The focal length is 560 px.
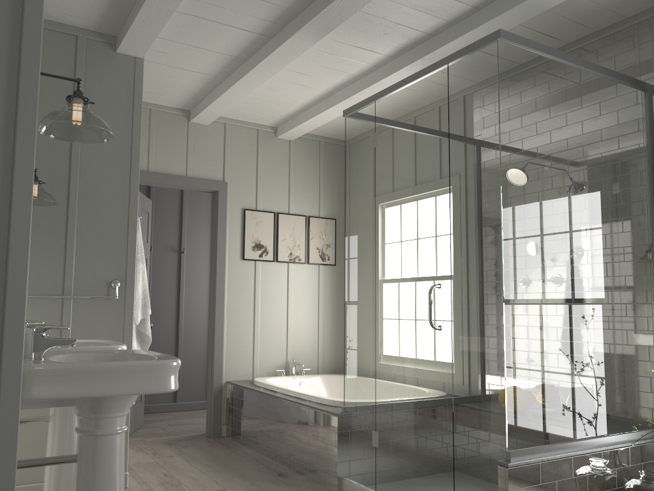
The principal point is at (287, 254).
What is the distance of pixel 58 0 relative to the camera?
317 cm

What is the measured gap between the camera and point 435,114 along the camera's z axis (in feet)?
9.48

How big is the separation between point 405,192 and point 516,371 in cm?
110

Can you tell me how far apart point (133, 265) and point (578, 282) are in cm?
249

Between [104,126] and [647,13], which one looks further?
[647,13]

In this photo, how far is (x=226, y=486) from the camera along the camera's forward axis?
11.3ft

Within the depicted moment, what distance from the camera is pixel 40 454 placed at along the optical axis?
10.5 ft

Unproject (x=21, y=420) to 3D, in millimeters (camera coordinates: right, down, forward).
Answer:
(-1262, 786, 2676)

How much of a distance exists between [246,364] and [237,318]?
0.41 m

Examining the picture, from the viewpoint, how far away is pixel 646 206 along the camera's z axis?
3.05 meters

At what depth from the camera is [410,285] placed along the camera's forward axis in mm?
2979

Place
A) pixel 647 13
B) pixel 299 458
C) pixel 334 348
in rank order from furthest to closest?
pixel 334 348
pixel 299 458
pixel 647 13

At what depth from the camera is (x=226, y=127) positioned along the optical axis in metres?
5.04

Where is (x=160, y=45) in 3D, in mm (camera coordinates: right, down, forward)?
(-826, -1364, 3682)

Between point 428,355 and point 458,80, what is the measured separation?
4.48ft

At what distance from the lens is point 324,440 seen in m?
3.50

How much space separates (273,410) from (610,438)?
2.18m

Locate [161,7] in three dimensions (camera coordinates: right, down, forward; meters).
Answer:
(-0.67, -1.32, 3.04)

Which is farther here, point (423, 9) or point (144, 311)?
point (144, 311)

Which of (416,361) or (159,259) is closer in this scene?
(416,361)

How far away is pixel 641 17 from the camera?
318 cm

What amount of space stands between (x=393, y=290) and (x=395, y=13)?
159cm

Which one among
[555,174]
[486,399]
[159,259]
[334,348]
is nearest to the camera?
[486,399]
